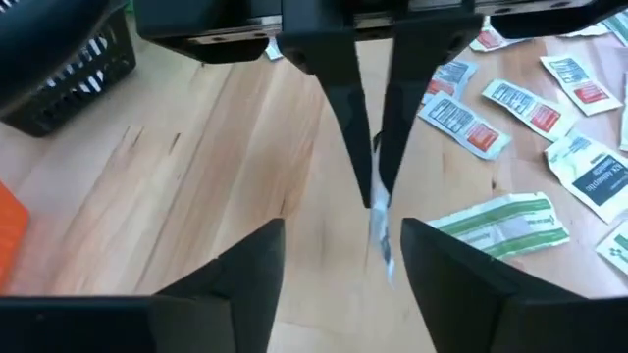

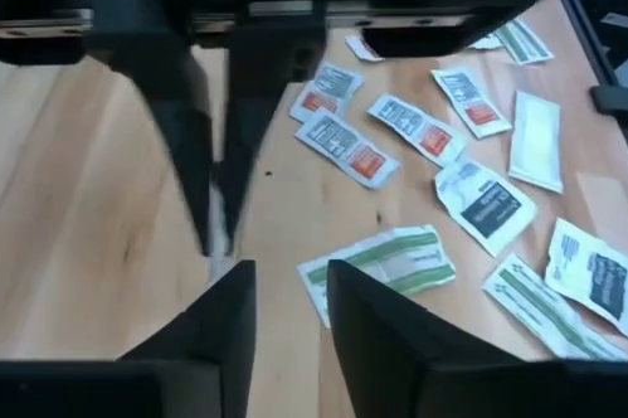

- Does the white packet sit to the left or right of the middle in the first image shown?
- Right
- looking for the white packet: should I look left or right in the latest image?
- Right
